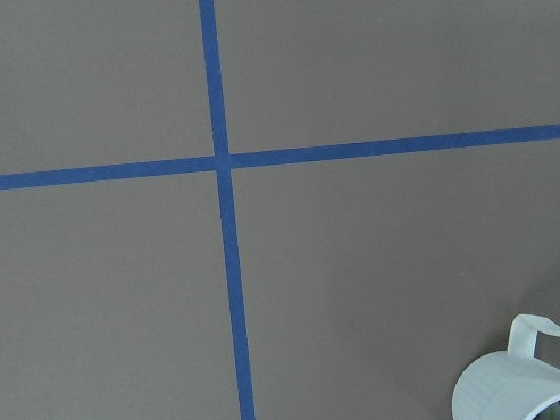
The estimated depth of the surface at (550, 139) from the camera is 0.37 m.
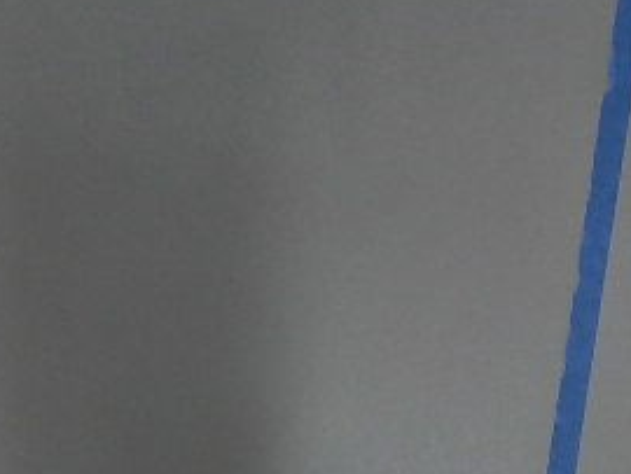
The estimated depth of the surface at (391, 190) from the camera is 0.36 m.
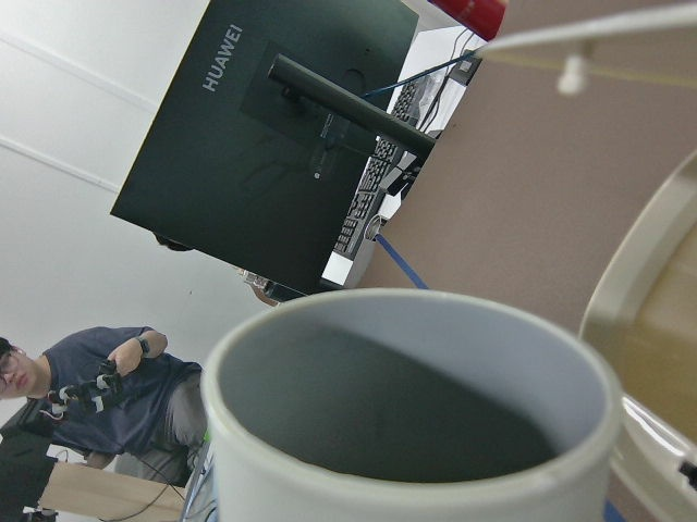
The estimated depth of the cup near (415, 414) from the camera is 0.14 m.
